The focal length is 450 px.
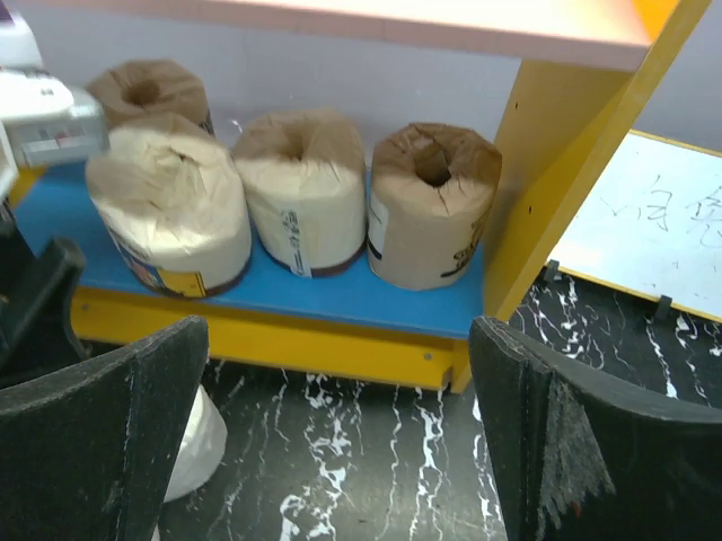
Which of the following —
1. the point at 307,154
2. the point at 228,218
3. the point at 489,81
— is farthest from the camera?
the point at 489,81

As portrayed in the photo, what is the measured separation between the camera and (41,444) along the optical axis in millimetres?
68

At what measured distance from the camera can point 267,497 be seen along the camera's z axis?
1.451ft

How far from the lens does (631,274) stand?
0.58 meters

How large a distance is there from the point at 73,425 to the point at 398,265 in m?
0.34

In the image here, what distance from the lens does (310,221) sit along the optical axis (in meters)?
0.36

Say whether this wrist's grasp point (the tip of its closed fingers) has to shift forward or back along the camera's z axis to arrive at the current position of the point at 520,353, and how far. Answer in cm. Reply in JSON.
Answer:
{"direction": "back", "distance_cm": 4.2}

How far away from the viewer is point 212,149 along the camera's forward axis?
340 mm

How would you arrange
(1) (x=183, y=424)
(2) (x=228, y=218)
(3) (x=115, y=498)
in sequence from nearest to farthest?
(3) (x=115, y=498)
(1) (x=183, y=424)
(2) (x=228, y=218)

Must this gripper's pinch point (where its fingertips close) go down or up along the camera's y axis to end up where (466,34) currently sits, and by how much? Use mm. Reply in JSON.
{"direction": "up", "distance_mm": 121}

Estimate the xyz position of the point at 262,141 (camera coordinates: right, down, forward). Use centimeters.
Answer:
(-8.1, -10.8, 36.0)

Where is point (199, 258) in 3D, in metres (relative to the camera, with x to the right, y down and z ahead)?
(-0.121, -0.012, 0.330)

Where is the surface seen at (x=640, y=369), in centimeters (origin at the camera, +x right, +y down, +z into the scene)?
(34.3, 11.7, 54.2)

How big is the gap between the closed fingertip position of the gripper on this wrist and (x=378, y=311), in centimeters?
26.1

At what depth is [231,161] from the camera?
1.148 feet

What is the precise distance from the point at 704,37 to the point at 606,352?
1.280 ft

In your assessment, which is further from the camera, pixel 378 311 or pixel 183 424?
pixel 378 311

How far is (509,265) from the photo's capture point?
1.140ft

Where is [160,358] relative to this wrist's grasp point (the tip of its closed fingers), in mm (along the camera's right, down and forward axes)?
(-42, 4, -38)

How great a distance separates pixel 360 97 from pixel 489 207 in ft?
1.29

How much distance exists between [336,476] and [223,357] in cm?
18.4

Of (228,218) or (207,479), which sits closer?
(228,218)

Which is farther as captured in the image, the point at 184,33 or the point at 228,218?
the point at 184,33

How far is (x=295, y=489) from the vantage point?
1.470 ft

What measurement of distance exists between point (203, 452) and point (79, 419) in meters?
0.37

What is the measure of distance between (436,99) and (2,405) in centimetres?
66.4

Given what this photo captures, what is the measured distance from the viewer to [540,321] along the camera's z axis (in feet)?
1.89
